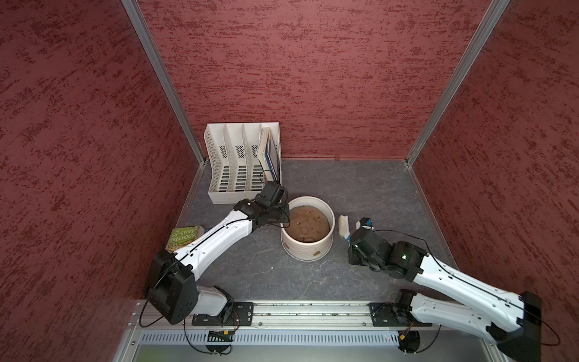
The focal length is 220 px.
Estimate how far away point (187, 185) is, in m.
1.141
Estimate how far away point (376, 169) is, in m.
1.198
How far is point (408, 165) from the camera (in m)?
1.269
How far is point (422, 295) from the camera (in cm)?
64.2
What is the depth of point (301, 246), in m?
0.752
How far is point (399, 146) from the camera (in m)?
1.210
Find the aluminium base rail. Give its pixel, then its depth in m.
(267, 315), 0.766 m
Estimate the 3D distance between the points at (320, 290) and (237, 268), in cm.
33.1
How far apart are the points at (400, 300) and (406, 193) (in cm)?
57.2
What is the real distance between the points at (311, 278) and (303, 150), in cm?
67.1
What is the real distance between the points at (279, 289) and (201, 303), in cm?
33.9
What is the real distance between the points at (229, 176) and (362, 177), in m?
0.681
